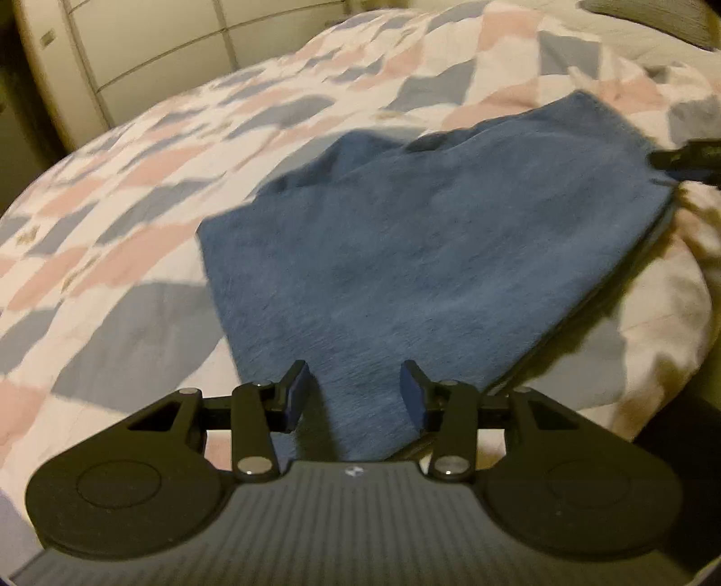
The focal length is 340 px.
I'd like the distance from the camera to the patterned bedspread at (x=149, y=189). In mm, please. 418 mm
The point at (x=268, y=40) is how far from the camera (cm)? 152.6 cm
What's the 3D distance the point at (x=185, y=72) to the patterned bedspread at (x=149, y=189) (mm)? 1620 mm
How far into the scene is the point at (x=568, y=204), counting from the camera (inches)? 8.6 in
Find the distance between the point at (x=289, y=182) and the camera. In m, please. 0.269 m
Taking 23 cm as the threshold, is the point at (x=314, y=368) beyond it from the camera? Nope
